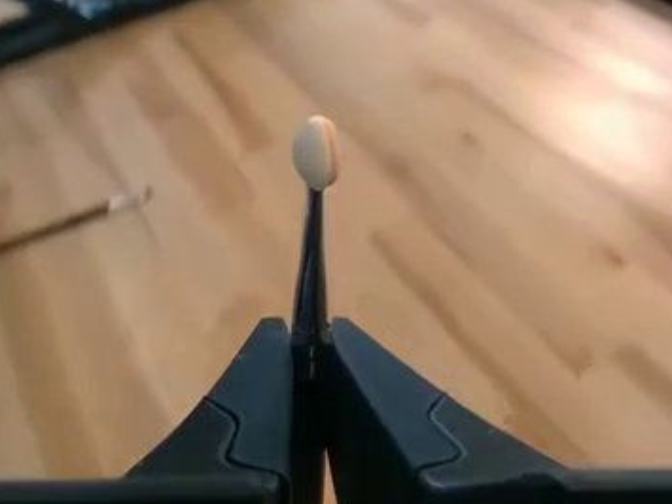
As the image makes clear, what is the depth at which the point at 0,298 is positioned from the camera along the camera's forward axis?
420mm

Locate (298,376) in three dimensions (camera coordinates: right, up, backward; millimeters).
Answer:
(-6, -18, -88)

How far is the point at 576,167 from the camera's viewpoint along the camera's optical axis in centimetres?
48.7

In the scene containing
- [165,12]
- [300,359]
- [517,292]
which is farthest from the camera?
[165,12]

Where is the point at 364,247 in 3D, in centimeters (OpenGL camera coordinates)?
(1.8, 0.3, -44.2)

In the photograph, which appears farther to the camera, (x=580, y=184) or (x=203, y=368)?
(x=580, y=184)

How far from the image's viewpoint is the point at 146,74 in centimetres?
59.6

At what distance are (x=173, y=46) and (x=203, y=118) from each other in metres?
0.135

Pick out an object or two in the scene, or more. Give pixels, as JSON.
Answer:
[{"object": "makeup brush", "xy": [311, 234]}]

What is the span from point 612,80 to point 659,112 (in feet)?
0.167

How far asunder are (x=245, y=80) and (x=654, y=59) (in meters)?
0.361

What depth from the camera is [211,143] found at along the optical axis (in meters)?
0.523

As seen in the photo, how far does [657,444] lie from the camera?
34.8 centimetres

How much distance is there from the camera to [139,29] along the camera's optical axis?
25.79 inches

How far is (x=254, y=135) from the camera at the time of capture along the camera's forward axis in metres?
0.529

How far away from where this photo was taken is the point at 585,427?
355 millimetres

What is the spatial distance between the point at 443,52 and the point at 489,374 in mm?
340

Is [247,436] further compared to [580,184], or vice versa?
[580,184]
